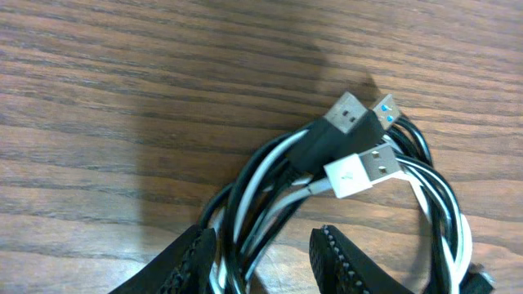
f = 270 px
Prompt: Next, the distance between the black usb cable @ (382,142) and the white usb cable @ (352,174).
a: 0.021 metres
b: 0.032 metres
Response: a: 0.021 metres

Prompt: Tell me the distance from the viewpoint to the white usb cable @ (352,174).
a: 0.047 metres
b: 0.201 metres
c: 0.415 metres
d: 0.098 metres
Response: d: 0.098 metres

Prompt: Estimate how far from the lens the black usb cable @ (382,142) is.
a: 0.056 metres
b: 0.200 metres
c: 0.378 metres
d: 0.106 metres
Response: d: 0.106 metres

